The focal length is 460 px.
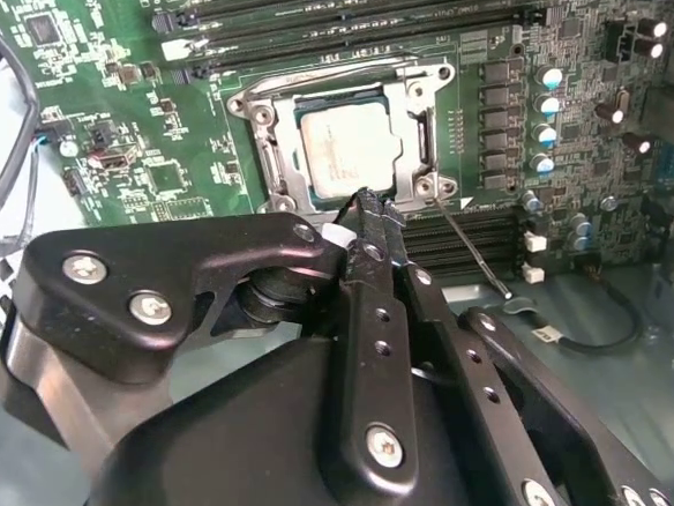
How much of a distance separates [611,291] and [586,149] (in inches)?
2.97

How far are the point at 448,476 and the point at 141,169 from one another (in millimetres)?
208

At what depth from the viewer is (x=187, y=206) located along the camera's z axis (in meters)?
0.238

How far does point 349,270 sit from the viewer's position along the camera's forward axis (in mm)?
108

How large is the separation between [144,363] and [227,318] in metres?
0.037

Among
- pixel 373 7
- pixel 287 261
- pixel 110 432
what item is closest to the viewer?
pixel 110 432

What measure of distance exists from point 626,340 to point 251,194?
0.629 feet

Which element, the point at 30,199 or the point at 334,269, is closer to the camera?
the point at 334,269

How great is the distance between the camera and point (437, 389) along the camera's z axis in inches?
3.49

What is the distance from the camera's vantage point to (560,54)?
0.195 metres

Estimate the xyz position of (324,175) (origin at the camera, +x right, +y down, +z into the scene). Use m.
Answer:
(-0.006, -0.037, 0.219)

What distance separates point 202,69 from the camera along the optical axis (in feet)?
0.623

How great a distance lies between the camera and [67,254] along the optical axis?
0.070m

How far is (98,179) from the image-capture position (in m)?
0.230

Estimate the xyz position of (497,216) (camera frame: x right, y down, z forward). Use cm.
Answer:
(8.3, -1.9, 23.5)

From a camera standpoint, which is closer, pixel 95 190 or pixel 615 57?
pixel 615 57

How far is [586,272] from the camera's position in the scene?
0.251 m

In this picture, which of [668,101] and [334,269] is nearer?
[334,269]

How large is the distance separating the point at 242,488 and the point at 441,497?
1.17 inches

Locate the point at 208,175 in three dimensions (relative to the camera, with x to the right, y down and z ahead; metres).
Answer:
(-0.064, -0.039, 0.228)

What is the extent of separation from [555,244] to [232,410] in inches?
8.94

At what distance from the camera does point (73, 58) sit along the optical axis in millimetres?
199

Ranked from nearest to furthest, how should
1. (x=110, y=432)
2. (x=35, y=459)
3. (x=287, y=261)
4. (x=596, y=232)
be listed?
1. (x=110, y=432)
2. (x=287, y=261)
3. (x=35, y=459)
4. (x=596, y=232)
